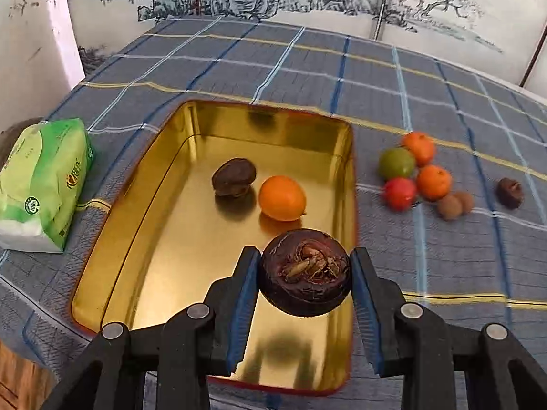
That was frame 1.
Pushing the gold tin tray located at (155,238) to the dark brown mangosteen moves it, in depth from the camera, closer
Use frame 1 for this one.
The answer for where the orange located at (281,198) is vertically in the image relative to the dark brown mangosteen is up.
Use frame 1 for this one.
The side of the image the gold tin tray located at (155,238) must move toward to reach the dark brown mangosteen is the right.
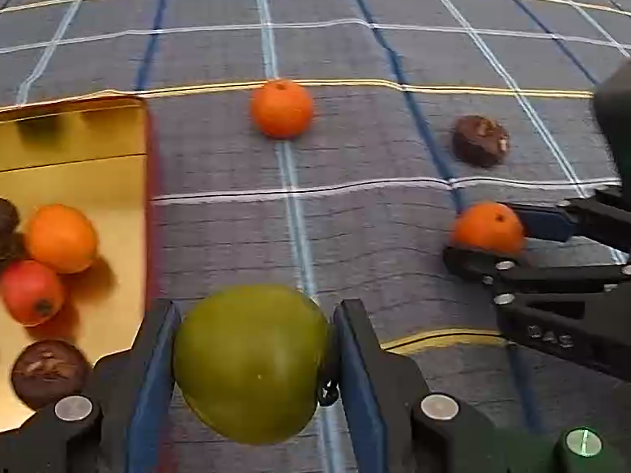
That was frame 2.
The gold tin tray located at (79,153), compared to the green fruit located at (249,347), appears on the left side in the image.
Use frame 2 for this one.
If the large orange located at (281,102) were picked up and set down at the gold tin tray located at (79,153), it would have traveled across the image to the left.
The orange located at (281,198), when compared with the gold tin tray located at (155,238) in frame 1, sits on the right.
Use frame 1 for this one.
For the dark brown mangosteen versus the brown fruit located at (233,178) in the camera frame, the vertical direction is down.
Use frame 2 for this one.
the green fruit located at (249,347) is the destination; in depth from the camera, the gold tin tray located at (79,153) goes closer
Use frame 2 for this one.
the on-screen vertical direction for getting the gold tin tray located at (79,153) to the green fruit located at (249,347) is down
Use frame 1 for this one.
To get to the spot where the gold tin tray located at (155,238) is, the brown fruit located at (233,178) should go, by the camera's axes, 6.7 cm left, 5.2 cm down and 2.0 cm back.
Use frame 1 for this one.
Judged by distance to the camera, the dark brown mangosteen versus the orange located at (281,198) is closer.
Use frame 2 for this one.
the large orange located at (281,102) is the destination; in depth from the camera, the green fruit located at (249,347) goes farther
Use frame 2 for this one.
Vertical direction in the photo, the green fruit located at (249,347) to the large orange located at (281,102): up.
